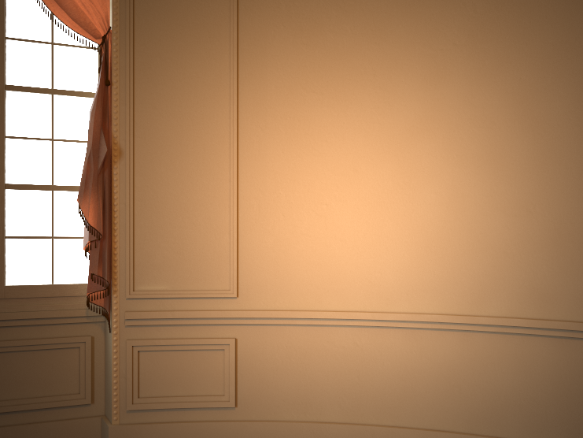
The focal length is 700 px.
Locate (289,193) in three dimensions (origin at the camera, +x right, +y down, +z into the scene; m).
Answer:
(-0.01, -0.16, 4.53)

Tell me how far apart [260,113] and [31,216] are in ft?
5.27

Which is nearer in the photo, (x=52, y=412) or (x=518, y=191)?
(x=518, y=191)

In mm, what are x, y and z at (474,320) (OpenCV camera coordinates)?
(1088, 603, 4081)

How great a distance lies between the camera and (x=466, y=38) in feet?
13.8

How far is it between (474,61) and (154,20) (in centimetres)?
204

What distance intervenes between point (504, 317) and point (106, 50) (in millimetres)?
2968

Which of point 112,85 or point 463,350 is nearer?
point 463,350

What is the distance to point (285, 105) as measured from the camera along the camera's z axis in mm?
4550

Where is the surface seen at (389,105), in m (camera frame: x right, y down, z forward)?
(0.62, -0.72, 4.39)

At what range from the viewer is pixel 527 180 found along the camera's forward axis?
399 cm

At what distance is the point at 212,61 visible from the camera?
4.59 metres

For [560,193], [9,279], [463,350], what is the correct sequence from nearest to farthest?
[560,193] → [463,350] → [9,279]

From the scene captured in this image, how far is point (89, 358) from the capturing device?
15.3ft

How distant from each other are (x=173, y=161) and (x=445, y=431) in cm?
241

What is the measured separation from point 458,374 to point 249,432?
1389mm

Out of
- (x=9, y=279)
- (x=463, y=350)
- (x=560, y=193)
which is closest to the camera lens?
(x=560, y=193)

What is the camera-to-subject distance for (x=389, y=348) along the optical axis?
4.34m

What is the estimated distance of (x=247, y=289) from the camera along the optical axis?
14.9ft

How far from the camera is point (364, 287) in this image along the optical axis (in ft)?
14.4

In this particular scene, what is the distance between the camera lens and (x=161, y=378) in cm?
452

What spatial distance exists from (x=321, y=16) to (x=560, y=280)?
222cm
